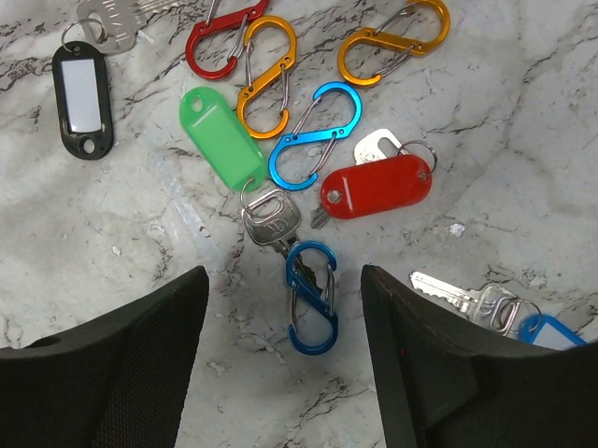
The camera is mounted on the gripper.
Pulling the bare silver key at pixel (x=123, y=18) to centre it in the picture: is the trailing edge its left or right side?
Answer:
Left
If a flashlight at the red tag at pixel (x=395, y=182) were aimed straight at the bare silver key at pixel (x=123, y=18), which way across the photo would its beam point, right or left?
Answer:
Left
If a robot correctly reported which side of the black-framed tag at pixel (x=79, y=70) the red tag at pixel (x=395, y=182) is on, what did it report, left or right?
Answer:
Right
If the picture were flipped upside down, would the black-framed tag at pixel (x=79, y=70) be below the red tag at pixel (x=395, y=182)?
Answer:
Yes
